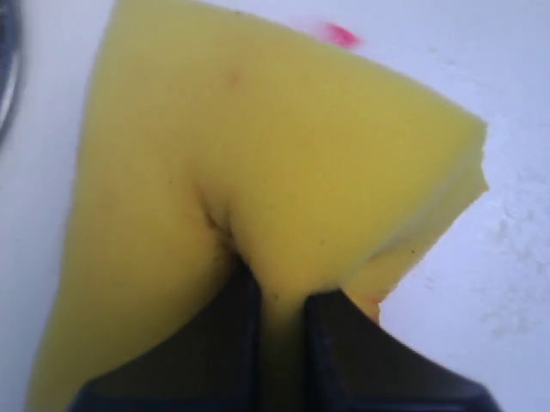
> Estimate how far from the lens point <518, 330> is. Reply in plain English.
Relative to the camera, point <518, 330> sits at a depth of 19.1 cm.
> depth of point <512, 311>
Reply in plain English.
Looking through the camera, point <512, 311> is about 19.2 cm away.
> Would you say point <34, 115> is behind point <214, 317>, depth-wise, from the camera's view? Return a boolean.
true
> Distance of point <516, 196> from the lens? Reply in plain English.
The camera depth at point <516, 196> is 19.8 cm.
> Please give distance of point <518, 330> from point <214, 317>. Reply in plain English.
The vector from point <518, 330> to point <214, 317> has a length of 16.5 cm.
